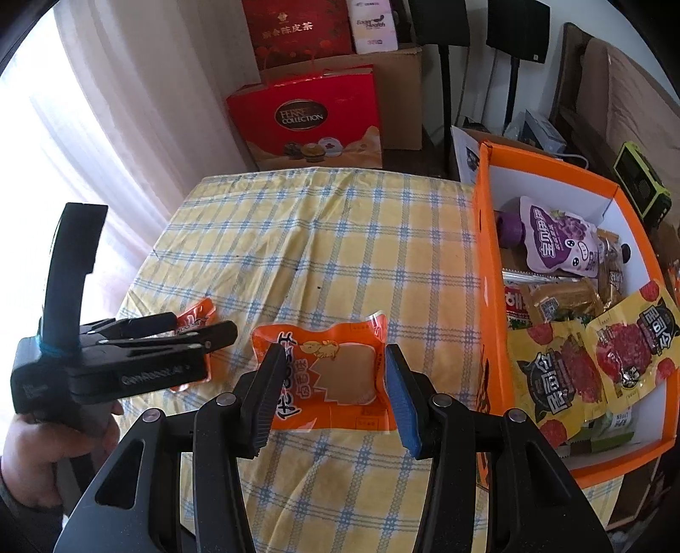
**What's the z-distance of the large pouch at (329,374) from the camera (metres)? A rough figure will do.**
0.12 m

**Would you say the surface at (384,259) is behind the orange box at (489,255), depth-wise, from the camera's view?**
yes

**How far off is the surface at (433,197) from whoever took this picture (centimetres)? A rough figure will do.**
24 cm

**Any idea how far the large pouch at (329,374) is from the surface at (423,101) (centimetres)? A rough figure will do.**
90 cm

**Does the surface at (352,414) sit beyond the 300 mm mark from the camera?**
no

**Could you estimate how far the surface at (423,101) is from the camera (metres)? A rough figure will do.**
0.67 m

